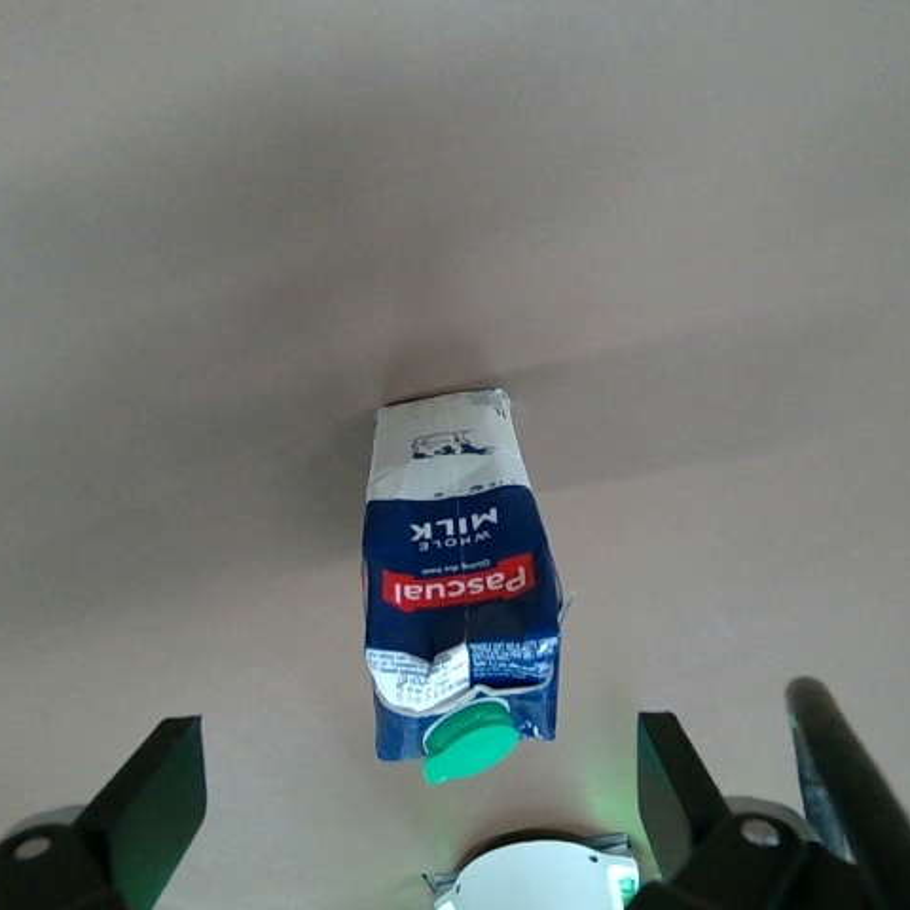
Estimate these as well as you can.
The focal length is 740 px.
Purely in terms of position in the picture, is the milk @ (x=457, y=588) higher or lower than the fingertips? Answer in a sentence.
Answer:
In the picture, the milk @ (x=457, y=588) appears higher than the fingertips.
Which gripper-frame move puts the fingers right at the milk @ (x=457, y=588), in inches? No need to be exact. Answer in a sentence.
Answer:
My fingers reach the milk @ (x=457, y=588) once I move 0 inches to the right, 0 inches up and 4 inches forward.
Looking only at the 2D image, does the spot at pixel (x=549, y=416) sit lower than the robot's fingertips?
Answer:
No.
